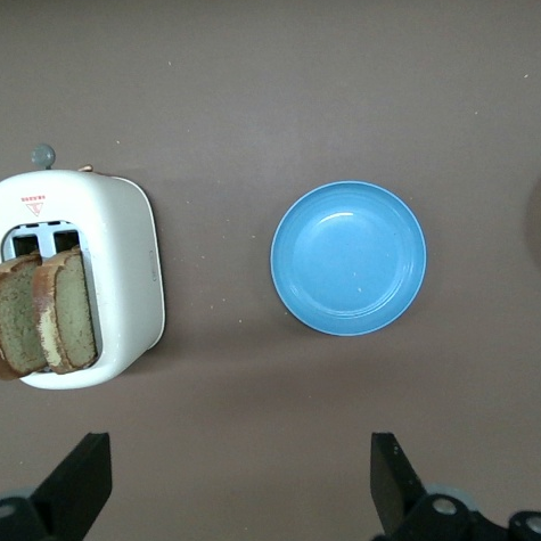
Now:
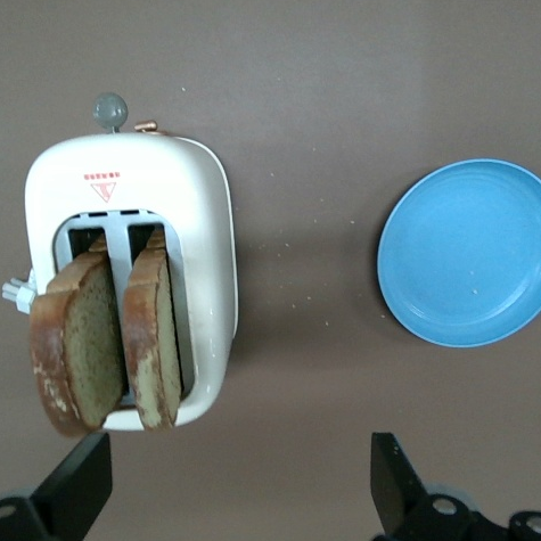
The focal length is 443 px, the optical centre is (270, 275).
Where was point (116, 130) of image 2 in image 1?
[48, 168]
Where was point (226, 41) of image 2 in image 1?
[147, 105]
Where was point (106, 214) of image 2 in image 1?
[38, 225]
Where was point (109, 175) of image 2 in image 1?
[38, 198]
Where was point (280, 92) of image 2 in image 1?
[190, 140]
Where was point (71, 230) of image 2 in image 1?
[14, 238]
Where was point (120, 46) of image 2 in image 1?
[70, 113]
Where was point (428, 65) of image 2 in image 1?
[302, 114]
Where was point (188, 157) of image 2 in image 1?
[96, 184]
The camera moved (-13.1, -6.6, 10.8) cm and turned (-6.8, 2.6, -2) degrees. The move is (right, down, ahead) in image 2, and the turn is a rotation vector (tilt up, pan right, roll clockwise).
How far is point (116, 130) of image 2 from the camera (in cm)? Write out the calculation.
Match in image 1: (48, 168)
Lens distortion: small
Without the rotation = (48, 168) rotated by (6.8, -2.6, 2) degrees = (18, 98)
Shift in x = 18 − 116 = -98 px
Pixels from centre = 18 − 270 = -252 px
Depth = (focal length × move right − pixels from centre × move ahead) ÷ shift = (443 × (-13.1) − (-252) × 10.8) ÷ (-98) = (-5803.3 − (-2721.6)) ÷ (-98) = -3081.7 ÷ (-98) = 31.4 cm
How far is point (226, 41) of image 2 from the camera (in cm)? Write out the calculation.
Match in image 1: (147, 105)
Lens distortion: small
Without the rotation = (147, 105) rotated by (6.8, -2.6, 2) degrees = (125, 34)
Shift in x = 125 − 226 = -101 px
Pixels from centre = 125 − 270 = -145 px
Depth = (focal length × move right − pixels from centre × move ahead) ÷ shift = (443 × (-13.1) − (-145) × 10.8) ÷ (-101) = (-5803.3 − (-1566)) ÷ (-101) = -4237.3 ÷ (-101) = 42.0 cm
